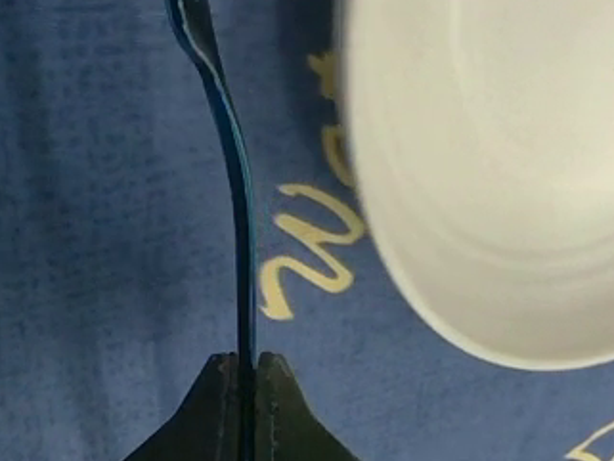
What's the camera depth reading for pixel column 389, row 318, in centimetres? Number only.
19.1

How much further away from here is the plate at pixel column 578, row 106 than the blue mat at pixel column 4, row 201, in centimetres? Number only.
5.8

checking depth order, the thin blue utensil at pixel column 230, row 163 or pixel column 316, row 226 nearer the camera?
thin blue utensil at pixel column 230, row 163

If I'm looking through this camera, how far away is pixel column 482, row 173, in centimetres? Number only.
17.6

